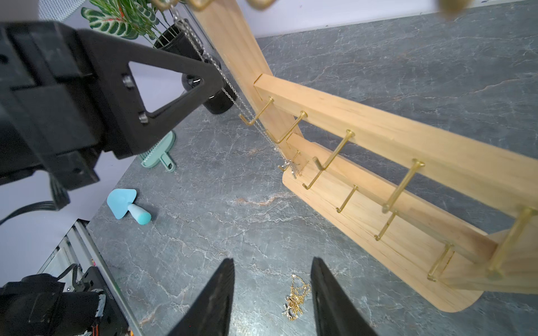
Is the plant higher or lower than the gripper's aim point in the wrist camera, and by what distance? Answer: Nudge it 0.152 metres up.
depth of the plant Answer: The depth is 0.329 metres.
How far must I translate sideways so my jaws align with the plant? Answer: 0.257 metres to the left to line up with the plant.
